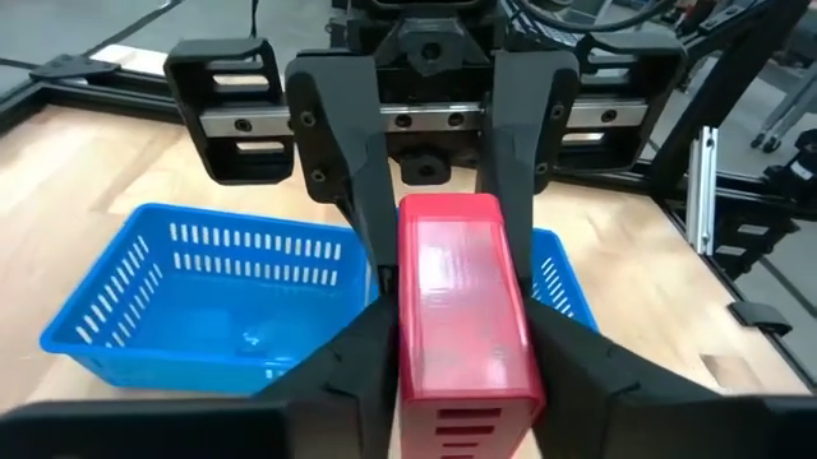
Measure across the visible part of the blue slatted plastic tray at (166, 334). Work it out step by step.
Real size ~ 11.2 cm
Edge pixels: (199, 390), (221, 211)
Apparent size = sqrt((221 - 199)**2 + (390 - 211)**2) = 180 px
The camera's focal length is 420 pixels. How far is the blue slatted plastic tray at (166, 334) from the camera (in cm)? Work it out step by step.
Distance from the camera = focal length * real size / apparent size = 420 * 11.2 / 180 = 26.1 cm
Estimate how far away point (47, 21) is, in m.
2.432
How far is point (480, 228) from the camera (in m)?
0.103
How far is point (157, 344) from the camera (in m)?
0.258
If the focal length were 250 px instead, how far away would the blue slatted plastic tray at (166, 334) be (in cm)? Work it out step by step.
Distance from the camera = focal length * real size / apparent size = 250 * 11.2 / 180 = 15.6 cm
